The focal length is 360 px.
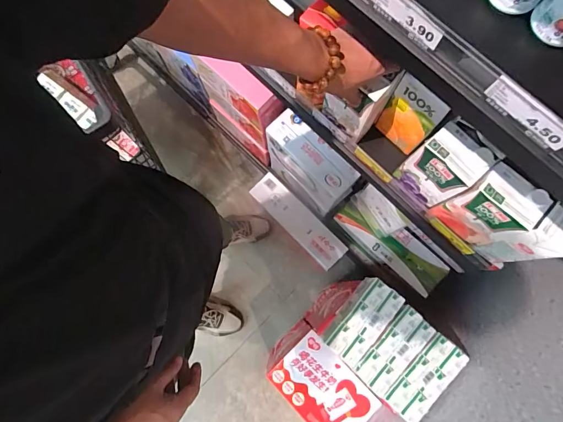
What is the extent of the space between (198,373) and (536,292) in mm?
740

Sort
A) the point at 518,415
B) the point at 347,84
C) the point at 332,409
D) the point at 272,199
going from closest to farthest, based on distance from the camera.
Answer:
the point at 347,84 → the point at 518,415 → the point at 332,409 → the point at 272,199

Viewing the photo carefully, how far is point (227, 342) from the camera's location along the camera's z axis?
1296mm

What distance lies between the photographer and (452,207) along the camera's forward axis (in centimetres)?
59.9

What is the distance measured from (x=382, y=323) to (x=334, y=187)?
0.344m

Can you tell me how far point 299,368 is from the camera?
38.49 inches

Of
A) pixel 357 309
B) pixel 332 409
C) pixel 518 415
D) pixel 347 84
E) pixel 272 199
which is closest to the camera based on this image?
pixel 347 84

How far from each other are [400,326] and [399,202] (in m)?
0.285

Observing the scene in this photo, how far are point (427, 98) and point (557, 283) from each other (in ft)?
1.722

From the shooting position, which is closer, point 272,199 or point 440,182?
point 440,182

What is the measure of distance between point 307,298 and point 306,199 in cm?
36.4

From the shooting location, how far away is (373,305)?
79.8 cm

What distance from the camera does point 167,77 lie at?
134.9 cm

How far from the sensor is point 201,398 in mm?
1266

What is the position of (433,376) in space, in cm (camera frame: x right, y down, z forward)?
(32.5, 35.3, 76.1)

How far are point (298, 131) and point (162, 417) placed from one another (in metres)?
0.703

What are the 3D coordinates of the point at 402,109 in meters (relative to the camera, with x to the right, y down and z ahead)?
(0.208, -0.175, 0.614)

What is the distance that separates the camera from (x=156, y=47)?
1.220m

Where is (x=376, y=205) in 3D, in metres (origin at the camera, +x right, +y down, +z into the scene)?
(0.257, -0.016, 0.964)

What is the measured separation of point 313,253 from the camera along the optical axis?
112.5cm

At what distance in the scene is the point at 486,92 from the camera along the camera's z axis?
1.187 ft

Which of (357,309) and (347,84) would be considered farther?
(357,309)

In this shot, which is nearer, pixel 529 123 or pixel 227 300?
pixel 529 123
